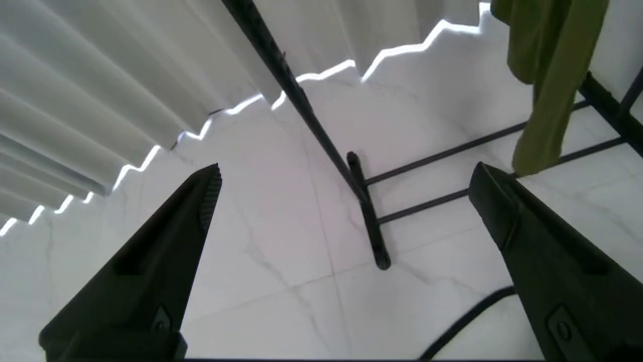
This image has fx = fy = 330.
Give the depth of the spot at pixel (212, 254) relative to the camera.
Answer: roughly 114.6 cm
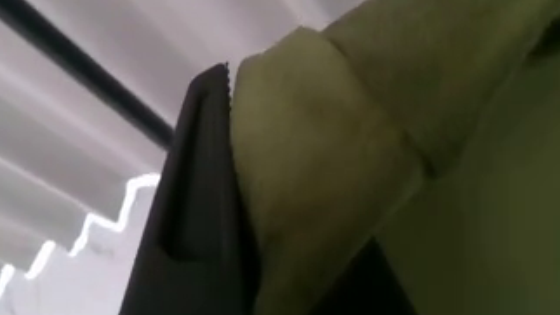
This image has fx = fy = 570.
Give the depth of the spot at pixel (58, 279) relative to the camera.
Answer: roughly 156.2 cm
